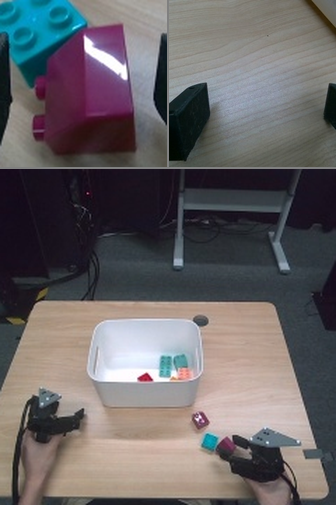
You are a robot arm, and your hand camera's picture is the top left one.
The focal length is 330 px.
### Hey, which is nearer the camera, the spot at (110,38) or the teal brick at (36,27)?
spot at (110,38)

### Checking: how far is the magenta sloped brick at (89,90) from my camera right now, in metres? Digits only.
0.09

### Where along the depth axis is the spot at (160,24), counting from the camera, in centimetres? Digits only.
14

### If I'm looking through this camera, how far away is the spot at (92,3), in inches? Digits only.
6

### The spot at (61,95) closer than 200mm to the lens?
yes

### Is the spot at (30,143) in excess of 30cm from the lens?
no

